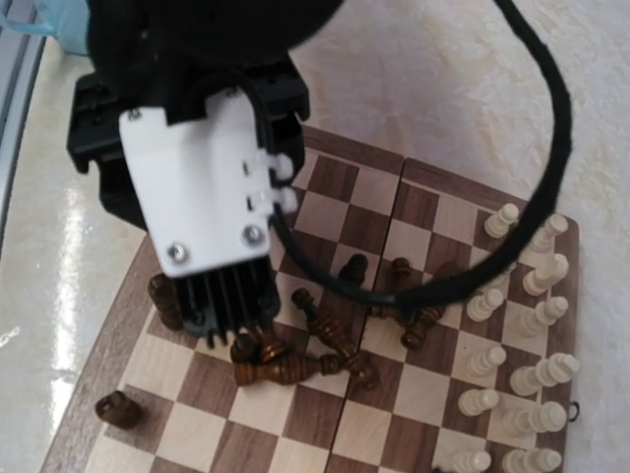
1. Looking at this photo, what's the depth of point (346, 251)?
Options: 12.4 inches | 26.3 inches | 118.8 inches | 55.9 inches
12.4 inches
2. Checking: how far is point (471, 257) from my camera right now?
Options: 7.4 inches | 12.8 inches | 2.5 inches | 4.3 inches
12.8 inches
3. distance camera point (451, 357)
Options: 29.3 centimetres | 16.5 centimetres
29.3 centimetres
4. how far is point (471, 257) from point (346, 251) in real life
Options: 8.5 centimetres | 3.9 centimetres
8.5 centimetres
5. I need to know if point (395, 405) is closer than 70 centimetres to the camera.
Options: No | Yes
Yes
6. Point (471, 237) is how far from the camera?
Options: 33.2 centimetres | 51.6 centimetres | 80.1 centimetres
33.2 centimetres
